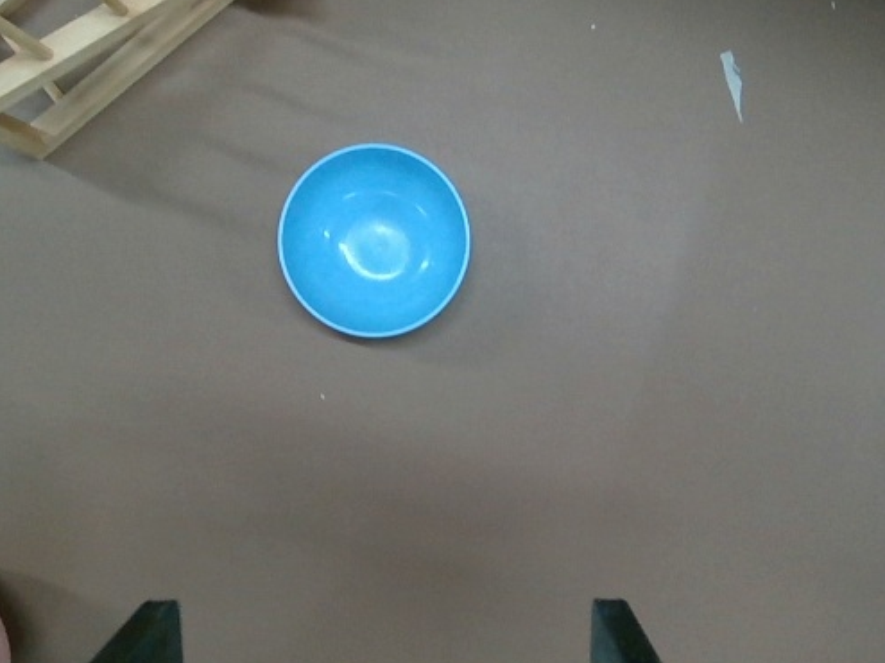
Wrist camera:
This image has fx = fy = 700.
Straight-line range from the fingertips to the blue bowl seen at (373, 223): 15.5 inches.
